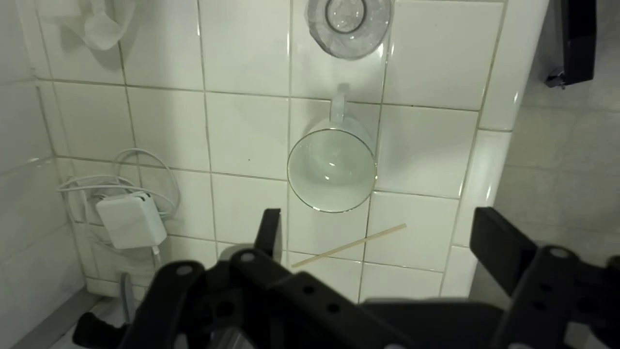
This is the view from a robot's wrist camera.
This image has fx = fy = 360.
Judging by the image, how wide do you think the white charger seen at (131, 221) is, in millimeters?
81 mm.
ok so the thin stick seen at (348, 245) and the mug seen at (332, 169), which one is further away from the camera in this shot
The thin stick.
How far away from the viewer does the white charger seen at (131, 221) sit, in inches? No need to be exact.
20 in.
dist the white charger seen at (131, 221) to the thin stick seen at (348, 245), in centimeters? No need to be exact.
31 cm.
